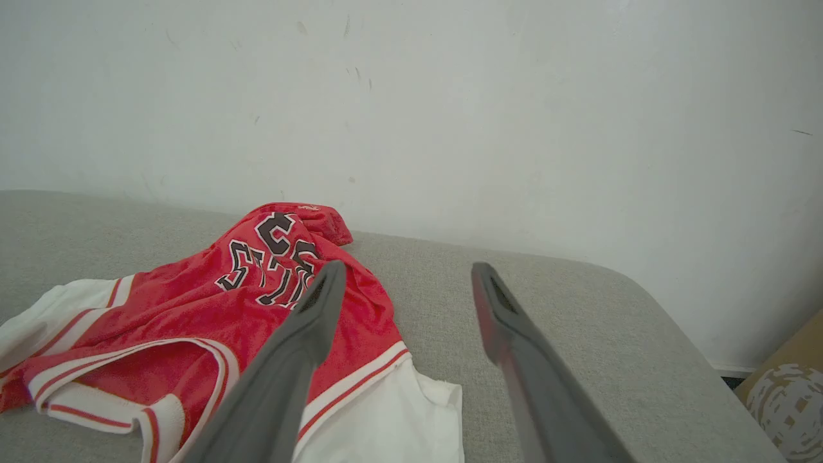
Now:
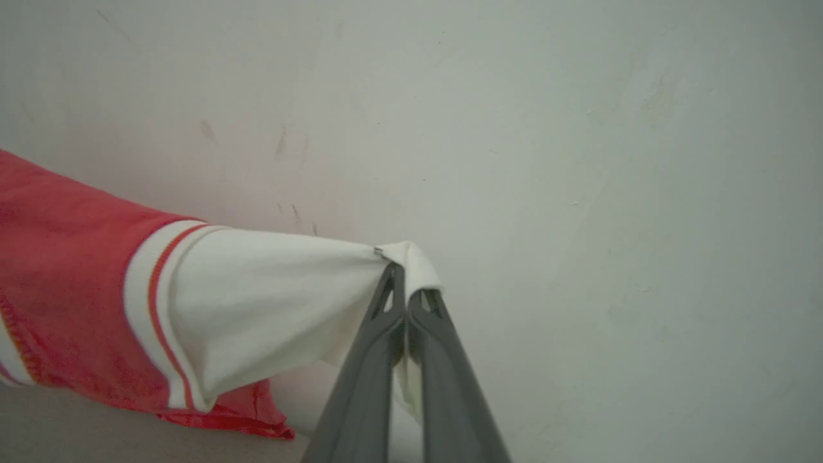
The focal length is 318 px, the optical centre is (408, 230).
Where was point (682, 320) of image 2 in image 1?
[605, 101]
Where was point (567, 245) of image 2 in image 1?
[528, 60]
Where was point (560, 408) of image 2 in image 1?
[542, 185]
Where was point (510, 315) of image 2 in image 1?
[502, 118]
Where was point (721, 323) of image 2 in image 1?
[629, 98]
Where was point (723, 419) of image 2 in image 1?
[647, 174]
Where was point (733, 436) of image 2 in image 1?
[658, 187]
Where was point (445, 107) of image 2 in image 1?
out of view
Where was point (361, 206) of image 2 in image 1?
[404, 56]
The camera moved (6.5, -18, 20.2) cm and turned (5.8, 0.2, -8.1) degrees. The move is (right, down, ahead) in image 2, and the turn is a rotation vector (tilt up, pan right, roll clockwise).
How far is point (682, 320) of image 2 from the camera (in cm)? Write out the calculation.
Same point in image 1: (605, 101)
Lens distortion: too large to triangulate
Depth by eye: about 27.3 cm
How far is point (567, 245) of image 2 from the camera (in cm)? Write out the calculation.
Same point in image 1: (528, 60)
Lens distortion: small
Corrected for the turn = (528, 60) rotated by (-5.8, -0.2, 8.1) degrees = (541, 117)
Disparity in y = 117 - 245 = -128 px
Pixels from centre = 117 - 230 = -113 px
Depth = (focal length * move down - pixels from centre * move ahead) / disparity = (318 * (-18) - (-113) * 20.2) / (-128) = (-5724 - (-2282.6)) / (-128) = -3441.4 / (-128) = 26.9 cm
